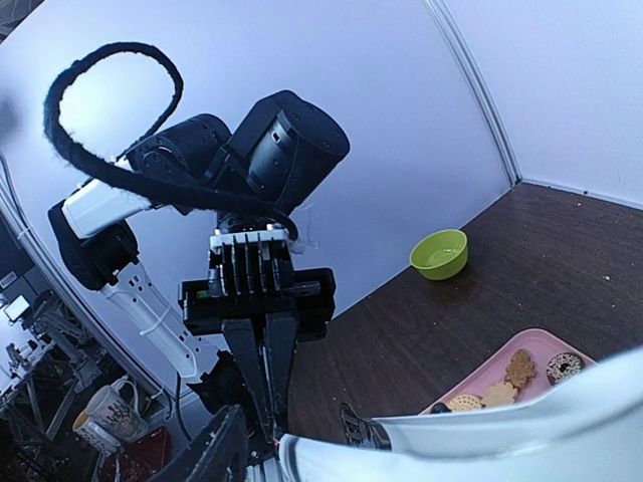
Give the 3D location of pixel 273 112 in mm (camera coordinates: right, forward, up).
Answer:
(-35, 211, 82)

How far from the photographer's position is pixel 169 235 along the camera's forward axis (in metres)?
0.632

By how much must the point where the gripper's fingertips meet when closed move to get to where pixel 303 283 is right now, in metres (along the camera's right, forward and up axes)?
(-0.016, 0.119, 0.026)

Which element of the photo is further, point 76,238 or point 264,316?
point 76,238

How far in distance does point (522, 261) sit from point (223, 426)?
561mm

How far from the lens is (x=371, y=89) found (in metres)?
0.639

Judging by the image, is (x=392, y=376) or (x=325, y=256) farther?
(x=325, y=256)

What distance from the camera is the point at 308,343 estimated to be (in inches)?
25.72

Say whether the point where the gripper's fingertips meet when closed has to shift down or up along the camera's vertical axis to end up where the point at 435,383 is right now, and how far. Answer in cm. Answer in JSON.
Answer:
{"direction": "down", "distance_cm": 14.2}

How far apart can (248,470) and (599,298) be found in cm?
56.9

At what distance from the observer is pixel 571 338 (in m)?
0.341

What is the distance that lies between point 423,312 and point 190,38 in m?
0.653

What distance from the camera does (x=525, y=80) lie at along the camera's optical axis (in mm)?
547

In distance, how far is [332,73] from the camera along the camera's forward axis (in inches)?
24.09

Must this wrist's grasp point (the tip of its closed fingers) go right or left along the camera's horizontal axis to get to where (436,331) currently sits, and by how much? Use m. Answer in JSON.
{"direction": "right", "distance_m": 0.170}

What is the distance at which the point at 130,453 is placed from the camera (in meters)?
0.570

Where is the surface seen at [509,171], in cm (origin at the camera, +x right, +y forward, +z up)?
(45.3, 74.9, 16.6)

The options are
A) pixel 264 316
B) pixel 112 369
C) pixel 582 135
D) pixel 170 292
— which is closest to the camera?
pixel 264 316

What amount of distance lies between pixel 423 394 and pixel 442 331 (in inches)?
4.43

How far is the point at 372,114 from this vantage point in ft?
2.141

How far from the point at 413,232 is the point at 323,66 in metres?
0.398

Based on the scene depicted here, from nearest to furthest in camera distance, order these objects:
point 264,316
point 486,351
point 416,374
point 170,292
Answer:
point 264,316 < point 486,351 < point 416,374 < point 170,292

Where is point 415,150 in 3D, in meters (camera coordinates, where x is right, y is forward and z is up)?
(0.189, 0.693, 0.188)

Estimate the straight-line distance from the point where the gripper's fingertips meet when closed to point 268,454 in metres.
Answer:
0.449

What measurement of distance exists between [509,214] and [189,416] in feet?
2.644

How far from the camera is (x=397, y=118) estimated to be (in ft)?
2.187

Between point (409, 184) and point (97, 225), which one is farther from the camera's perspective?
point (409, 184)
